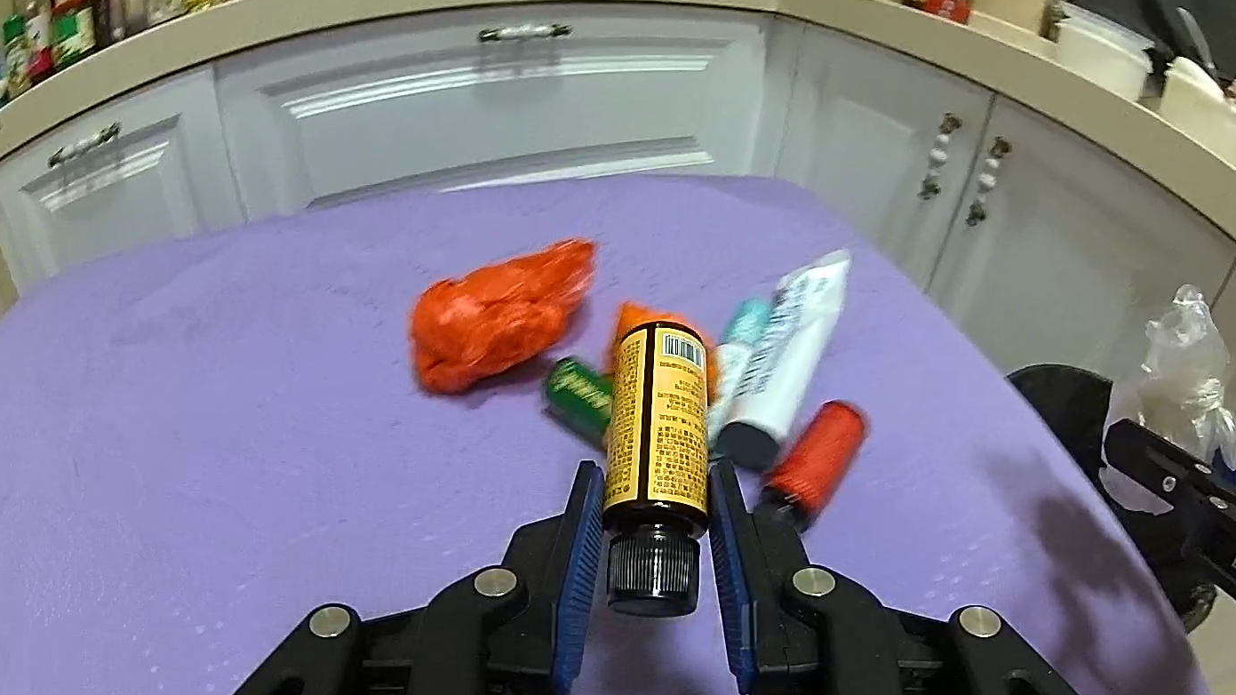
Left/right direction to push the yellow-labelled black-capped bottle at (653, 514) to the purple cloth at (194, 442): left.
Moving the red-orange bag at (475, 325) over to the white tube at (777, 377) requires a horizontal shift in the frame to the right.
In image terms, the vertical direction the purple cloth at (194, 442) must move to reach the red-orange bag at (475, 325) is up.
